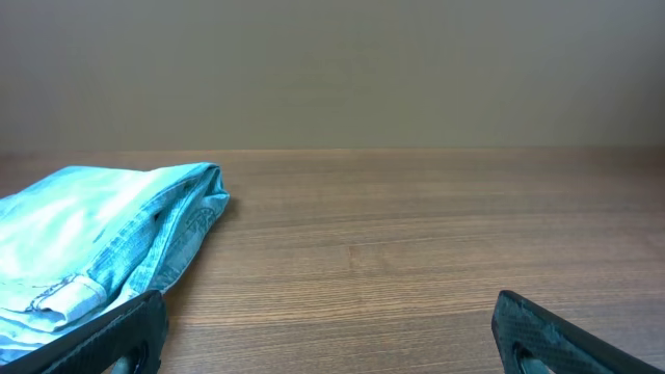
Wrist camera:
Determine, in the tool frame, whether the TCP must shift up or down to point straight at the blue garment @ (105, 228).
The gripper should go down.
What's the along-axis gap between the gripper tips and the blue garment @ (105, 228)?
It's 0.20 metres.
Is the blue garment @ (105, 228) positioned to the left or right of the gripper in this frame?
Left, no doubt.
